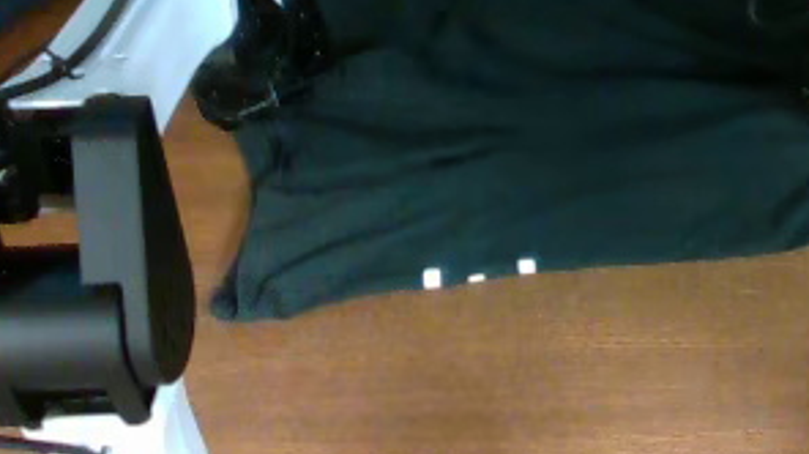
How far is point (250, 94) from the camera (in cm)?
85.7
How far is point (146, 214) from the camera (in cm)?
50.7
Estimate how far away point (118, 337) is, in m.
0.507
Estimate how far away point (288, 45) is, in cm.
83.5
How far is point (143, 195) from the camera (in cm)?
50.5
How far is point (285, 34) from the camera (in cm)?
82.6
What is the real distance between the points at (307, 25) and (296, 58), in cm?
3.0
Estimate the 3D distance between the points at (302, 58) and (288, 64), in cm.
2.3
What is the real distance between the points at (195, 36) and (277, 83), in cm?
20.8
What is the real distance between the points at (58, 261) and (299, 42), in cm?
36.3
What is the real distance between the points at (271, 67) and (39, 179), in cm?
29.3
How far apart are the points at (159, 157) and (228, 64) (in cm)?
28.3
